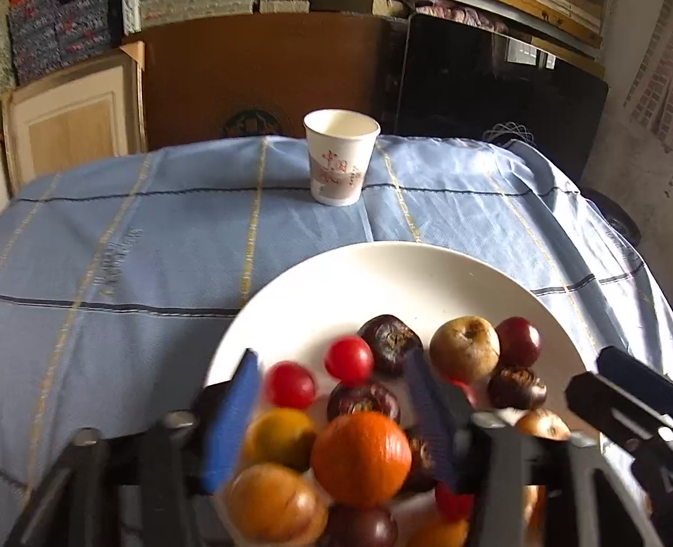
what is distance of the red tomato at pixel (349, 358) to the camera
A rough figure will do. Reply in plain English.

The distance from the camera to the red tomato at pixel (349, 358) is 18 cm.

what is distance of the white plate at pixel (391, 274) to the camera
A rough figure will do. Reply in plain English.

In this image, the depth of the white plate at pixel (391, 274) is roughly 25 cm.

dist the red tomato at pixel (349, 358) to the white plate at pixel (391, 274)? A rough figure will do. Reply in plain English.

The distance of the red tomato at pixel (349, 358) from the white plate at pixel (391, 274) is about 9 cm.

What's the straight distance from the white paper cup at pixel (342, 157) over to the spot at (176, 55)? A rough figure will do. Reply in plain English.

Going straight from the white paper cup at pixel (342, 157) to the spot at (176, 55) covers 95 cm.

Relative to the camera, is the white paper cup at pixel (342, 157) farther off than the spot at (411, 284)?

yes

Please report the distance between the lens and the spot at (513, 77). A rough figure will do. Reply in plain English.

Measured from the camera, the spot at (513, 77) is 91 cm away.

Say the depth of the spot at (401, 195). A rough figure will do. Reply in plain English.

The camera depth at the spot at (401, 195) is 36 cm.

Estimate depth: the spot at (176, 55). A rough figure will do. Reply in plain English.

The depth of the spot at (176, 55) is 81 cm.

